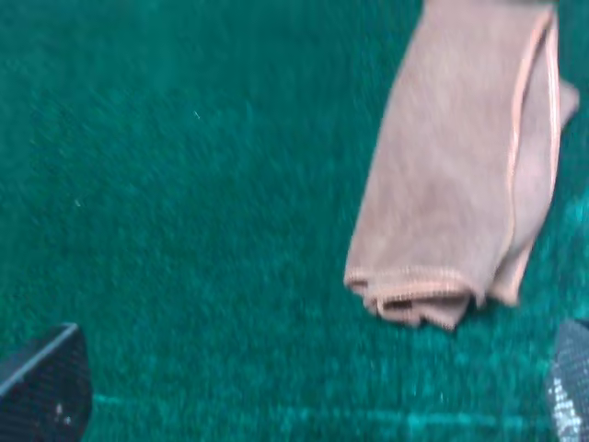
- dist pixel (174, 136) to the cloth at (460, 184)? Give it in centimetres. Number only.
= 16.1
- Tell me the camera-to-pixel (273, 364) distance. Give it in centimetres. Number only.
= 30.8
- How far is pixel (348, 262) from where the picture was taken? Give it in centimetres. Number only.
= 31.0
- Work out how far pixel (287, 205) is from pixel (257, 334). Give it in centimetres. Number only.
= 7.4
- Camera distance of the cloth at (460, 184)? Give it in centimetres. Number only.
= 29.8
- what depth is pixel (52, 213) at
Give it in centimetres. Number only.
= 31.9
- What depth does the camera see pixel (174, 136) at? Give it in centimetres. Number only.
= 32.2
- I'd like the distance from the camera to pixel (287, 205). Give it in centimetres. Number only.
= 31.7
